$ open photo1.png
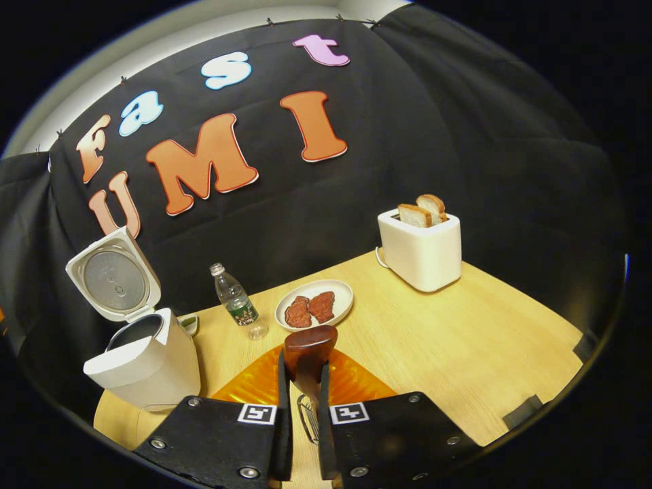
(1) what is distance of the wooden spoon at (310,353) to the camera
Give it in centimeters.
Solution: 9.4 cm
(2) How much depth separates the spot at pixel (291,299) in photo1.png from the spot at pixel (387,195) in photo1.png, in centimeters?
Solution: 19.2 cm
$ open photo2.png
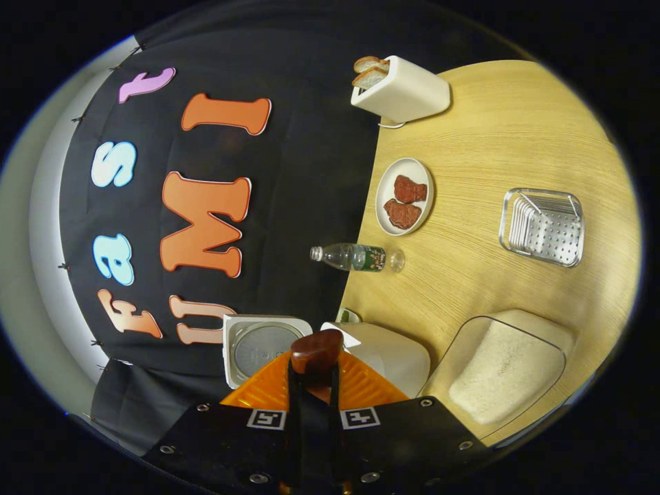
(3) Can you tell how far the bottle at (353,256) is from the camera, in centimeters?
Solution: 44.5 cm
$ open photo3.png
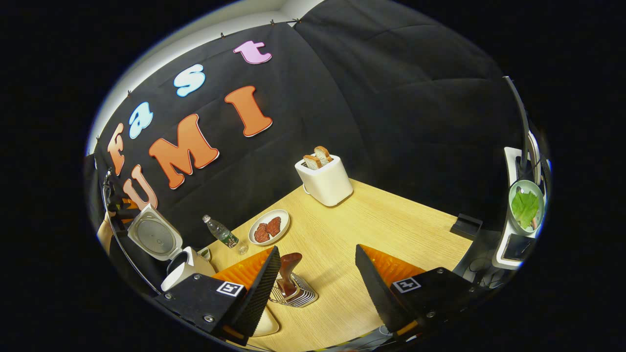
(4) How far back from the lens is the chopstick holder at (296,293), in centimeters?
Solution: 19.9 cm
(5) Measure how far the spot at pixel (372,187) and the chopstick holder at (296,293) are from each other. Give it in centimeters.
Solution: 43.7 cm
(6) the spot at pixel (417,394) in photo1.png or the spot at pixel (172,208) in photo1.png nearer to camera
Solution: the spot at pixel (417,394) in photo1.png
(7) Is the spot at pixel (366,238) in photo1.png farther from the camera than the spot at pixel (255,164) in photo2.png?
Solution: yes
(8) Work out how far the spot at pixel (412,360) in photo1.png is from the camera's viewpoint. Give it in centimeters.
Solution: 27.7 cm
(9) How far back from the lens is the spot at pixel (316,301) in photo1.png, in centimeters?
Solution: 51.8 cm
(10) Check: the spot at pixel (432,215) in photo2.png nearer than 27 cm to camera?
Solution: no
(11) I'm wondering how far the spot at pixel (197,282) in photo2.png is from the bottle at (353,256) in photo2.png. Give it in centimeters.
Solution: 57.7 cm
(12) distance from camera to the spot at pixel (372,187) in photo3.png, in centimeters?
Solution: 51.8 cm
